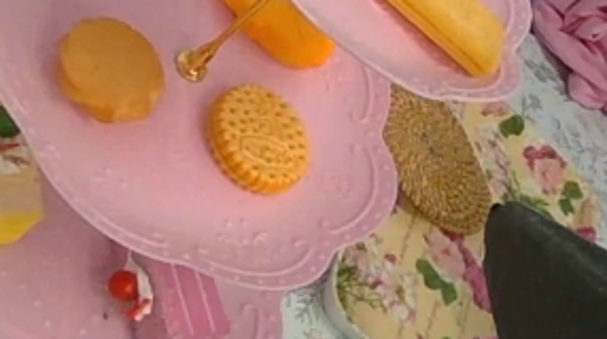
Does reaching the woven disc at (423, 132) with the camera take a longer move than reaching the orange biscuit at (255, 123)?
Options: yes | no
yes
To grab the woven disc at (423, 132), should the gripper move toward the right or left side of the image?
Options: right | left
right
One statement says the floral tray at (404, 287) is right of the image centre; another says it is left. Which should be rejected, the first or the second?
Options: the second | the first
the second
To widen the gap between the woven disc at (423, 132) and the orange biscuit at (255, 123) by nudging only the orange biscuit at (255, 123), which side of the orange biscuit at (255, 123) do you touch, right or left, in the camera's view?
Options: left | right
right
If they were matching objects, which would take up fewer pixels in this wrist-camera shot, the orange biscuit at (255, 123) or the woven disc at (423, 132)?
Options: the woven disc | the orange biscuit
the woven disc
